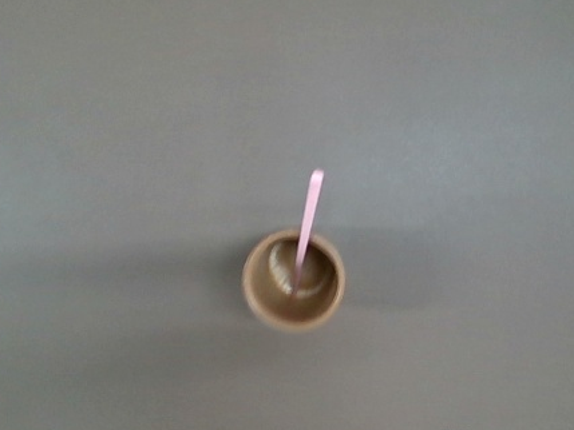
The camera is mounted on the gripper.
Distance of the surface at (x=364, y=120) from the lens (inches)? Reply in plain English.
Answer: The estimated depth of the surface at (x=364, y=120) from the camera is 20.7 in.
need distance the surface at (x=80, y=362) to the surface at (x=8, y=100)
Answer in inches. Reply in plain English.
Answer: Straight-line distance, the surface at (x=80, y=362) to the surface at (x=8, y=100): 11.1 in.
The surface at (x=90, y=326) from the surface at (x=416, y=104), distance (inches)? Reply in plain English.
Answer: The distance of the surface at (x=90, y=326) from the surface at (x=416, y=104) is about 16.1 in.
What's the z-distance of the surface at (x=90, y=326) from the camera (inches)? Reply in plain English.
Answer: From the lens, the surface at (x=90, y=326) is about 21.9 in away.
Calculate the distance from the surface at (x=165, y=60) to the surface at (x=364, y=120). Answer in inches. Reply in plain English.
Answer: The distance separating the surface at (x=165, y=60) and the surface at (x=364, y=120) is roughly 8.2 in.
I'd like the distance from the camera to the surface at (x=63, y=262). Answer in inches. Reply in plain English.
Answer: The depth of the surface at (x=63, y=262) is 22.0 in.
